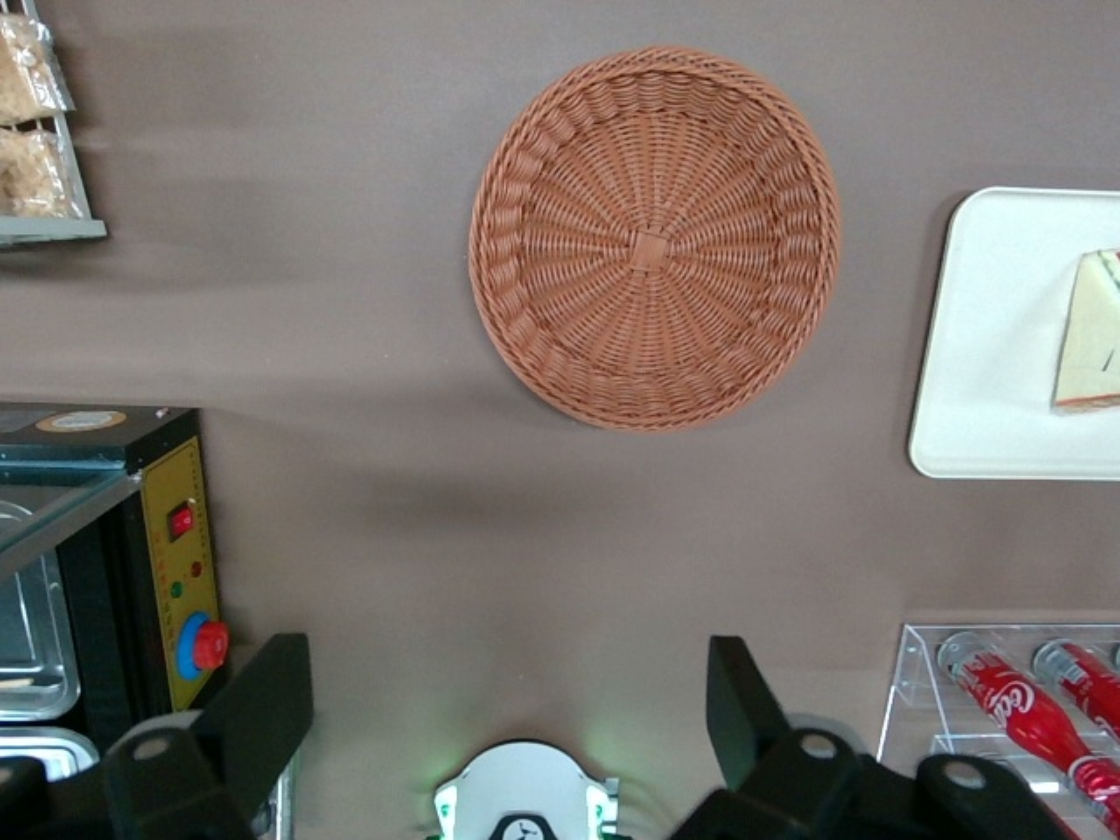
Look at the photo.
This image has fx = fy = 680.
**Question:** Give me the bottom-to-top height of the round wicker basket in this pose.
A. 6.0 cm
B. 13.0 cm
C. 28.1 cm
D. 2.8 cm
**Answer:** A

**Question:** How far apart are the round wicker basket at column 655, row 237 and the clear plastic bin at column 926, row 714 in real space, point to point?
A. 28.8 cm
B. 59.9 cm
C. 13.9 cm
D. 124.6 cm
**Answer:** B

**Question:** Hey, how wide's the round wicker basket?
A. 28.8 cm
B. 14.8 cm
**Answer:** A

